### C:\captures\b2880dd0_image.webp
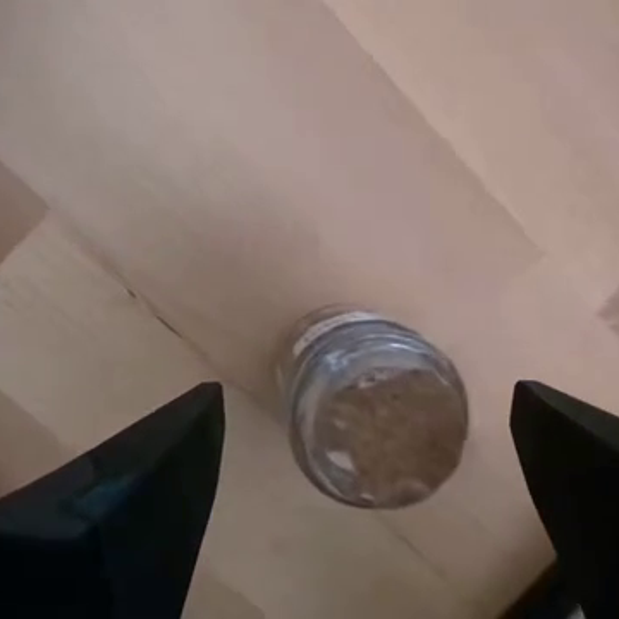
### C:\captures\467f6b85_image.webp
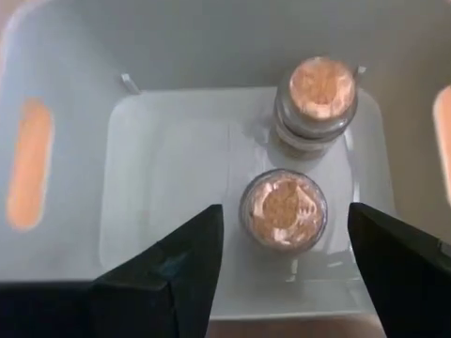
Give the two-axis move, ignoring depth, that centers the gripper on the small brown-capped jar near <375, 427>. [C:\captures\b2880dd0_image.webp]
The move is 0.0 inches right and 0.3 inches down.
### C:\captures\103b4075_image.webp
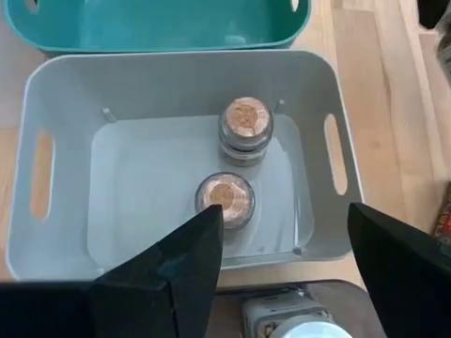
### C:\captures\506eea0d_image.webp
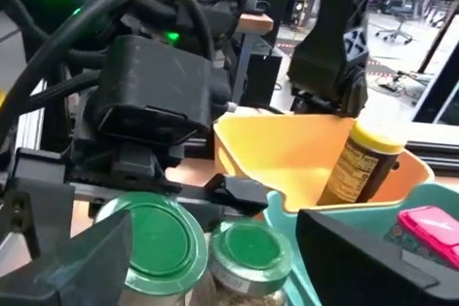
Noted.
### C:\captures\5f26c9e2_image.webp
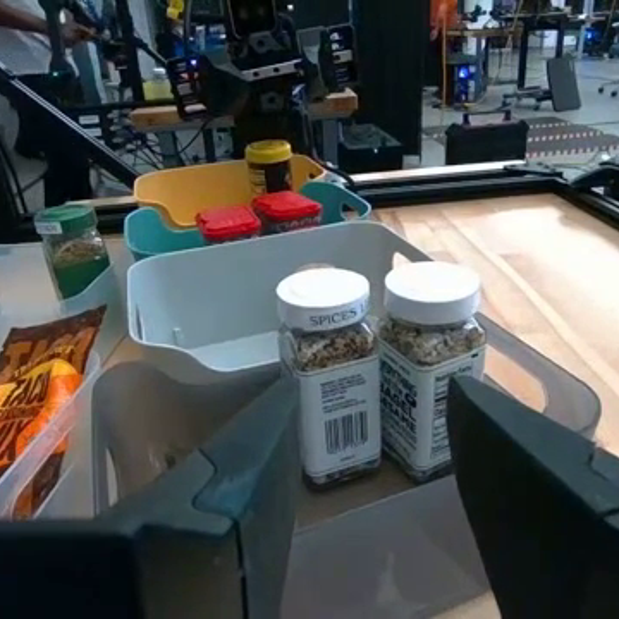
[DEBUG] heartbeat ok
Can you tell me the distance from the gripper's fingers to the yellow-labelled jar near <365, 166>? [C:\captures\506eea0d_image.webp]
The gap is 10.3 inches.
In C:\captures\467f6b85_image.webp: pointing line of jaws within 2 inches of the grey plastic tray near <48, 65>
No
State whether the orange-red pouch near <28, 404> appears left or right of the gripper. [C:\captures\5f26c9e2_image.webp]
left
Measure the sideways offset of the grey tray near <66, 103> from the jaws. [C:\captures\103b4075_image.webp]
Roughly 5.5 inches left for the grey tray near <66, 103>.
